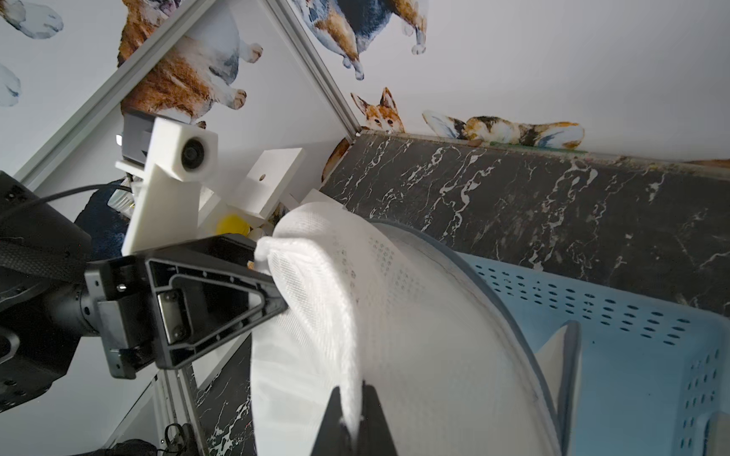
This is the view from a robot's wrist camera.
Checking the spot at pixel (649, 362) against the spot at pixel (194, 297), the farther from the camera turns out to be the spot at pixel (649, 362).
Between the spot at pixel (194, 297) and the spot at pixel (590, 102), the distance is 52.0 cm.
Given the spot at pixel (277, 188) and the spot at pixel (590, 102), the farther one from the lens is the spot at pixel (277, 188).
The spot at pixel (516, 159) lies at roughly 49.3 cm from the camera.
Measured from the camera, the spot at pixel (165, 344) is 16.8 cm away.
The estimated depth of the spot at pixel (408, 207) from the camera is 55.7 cm.
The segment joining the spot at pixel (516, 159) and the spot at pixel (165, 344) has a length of 52.8 cm.
